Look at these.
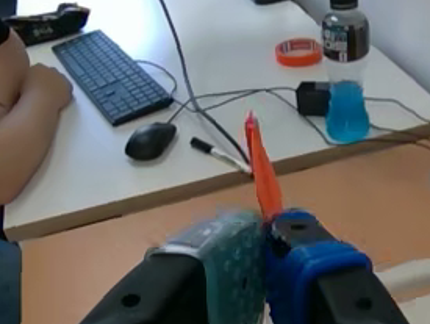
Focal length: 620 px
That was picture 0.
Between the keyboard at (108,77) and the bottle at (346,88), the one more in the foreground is the bottle.
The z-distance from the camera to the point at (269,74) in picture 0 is 117.5 centimeters.
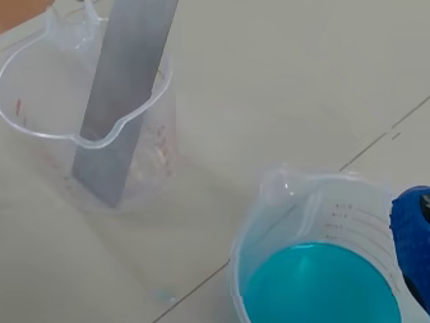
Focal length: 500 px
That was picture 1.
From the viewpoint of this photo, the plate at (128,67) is 26.0 centimeters away.
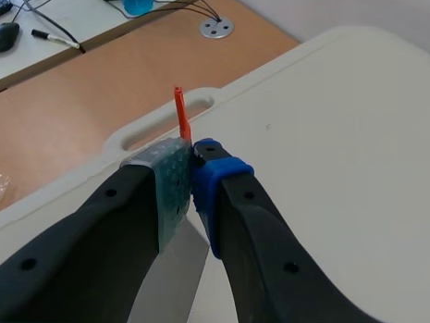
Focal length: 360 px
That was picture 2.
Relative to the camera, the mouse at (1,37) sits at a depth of 78.9 centimeters.
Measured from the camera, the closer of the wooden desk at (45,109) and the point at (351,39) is the point at (351,39).
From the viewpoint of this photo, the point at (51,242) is 7.2 centimeters away.
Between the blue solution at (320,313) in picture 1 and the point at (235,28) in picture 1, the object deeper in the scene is the point at (235,28) in picture 1.
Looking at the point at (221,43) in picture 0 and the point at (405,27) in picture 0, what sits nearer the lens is the point at (405,27) in picture 0.
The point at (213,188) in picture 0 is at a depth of 91.9 centimeters.
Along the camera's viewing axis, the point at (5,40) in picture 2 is 79.0 centimeters out.
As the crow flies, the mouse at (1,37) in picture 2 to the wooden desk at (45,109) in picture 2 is 24.9 centimeters.
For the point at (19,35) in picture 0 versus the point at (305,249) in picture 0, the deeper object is the point at (19,35) in picture 0.
